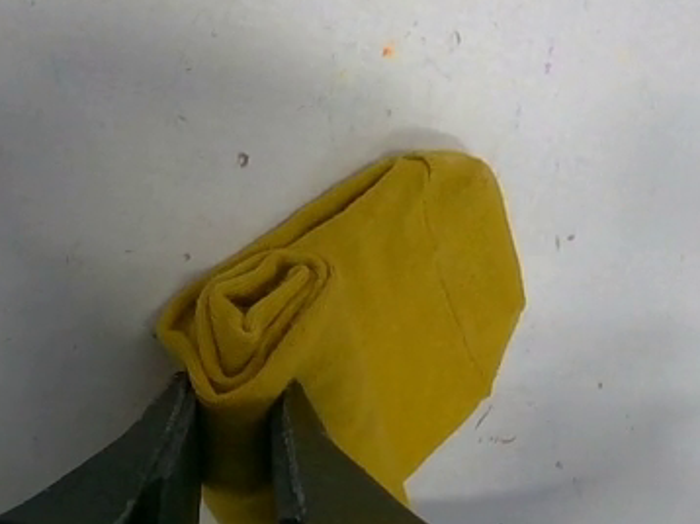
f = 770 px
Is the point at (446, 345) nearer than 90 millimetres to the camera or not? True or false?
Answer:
false
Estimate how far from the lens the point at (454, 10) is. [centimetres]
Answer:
The depth is 18.5 centimetres.
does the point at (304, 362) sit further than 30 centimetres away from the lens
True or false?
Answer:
false
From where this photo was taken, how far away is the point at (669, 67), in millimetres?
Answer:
Maybe 251 millimetres.
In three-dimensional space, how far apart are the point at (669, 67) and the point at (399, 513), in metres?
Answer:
Close to 0.211 metres.
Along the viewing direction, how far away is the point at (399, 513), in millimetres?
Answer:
83 millimetres, roughly.
